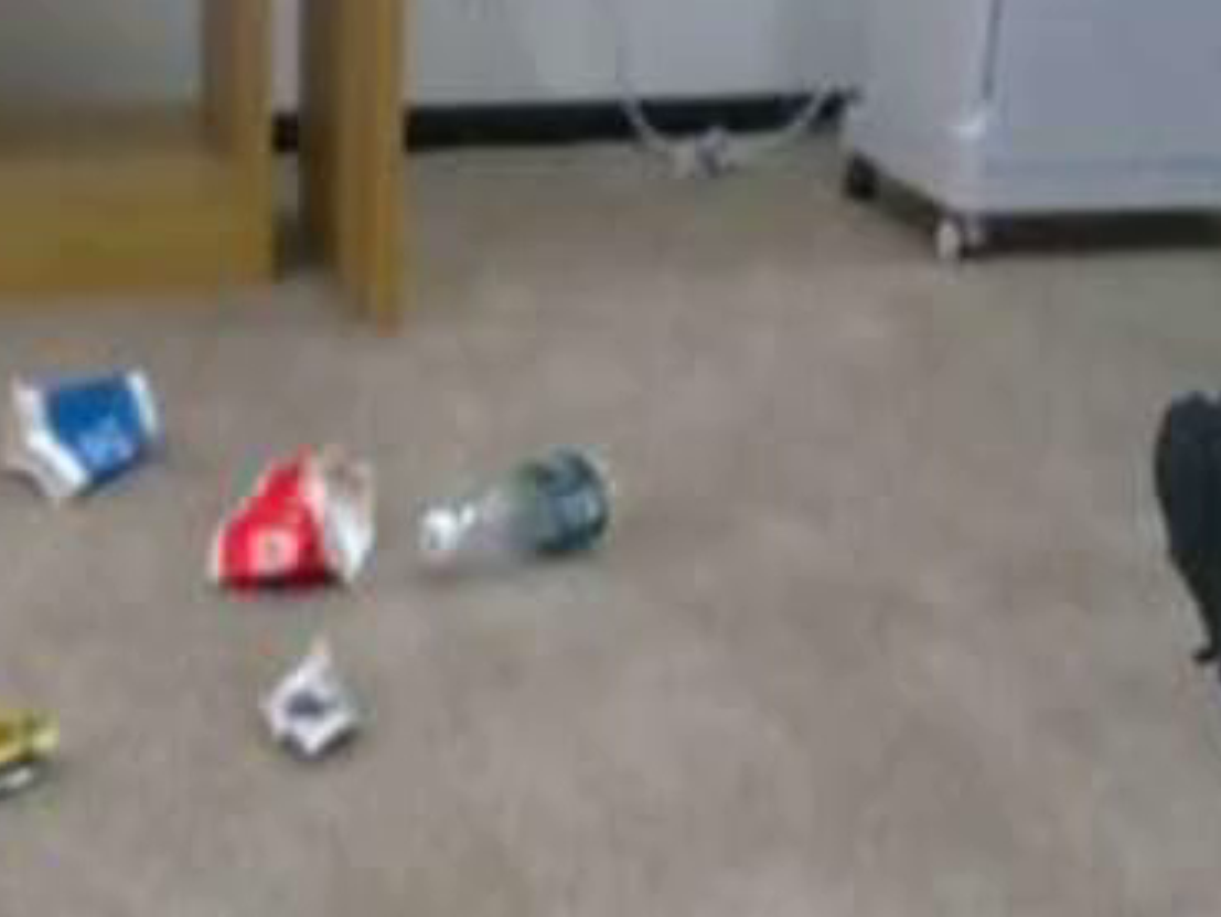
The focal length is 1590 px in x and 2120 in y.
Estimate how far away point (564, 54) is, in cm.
235.6
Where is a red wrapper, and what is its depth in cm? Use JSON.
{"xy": [306, 531], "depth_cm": 120.7}
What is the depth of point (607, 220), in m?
2.063
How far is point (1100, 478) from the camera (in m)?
1.439
